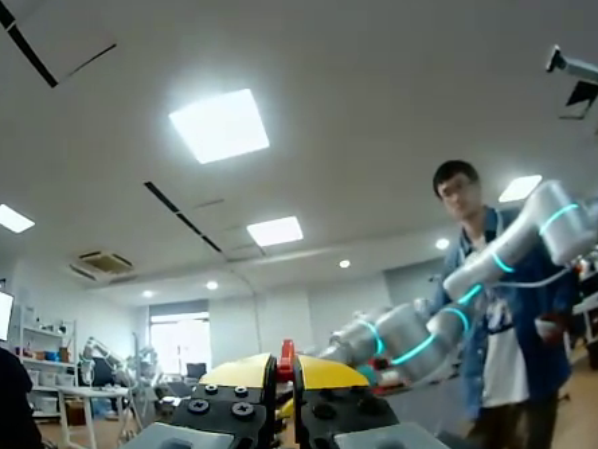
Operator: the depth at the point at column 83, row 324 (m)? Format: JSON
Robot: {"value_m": 3.85}
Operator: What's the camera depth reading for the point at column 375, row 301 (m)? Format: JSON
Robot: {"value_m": 5.08}
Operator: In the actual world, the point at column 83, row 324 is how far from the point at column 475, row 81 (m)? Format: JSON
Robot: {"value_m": 6.42}
